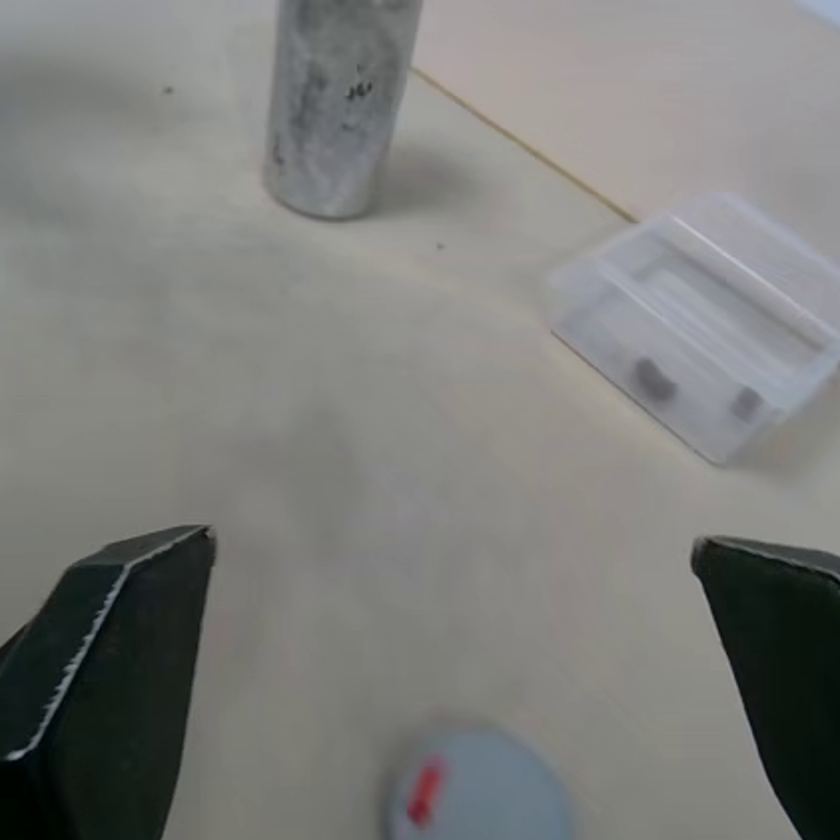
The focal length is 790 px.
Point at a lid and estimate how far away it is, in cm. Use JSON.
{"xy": [481, 819], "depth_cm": 19.9}
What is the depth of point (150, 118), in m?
0.343
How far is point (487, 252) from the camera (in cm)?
34.1
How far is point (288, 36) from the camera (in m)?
0.283
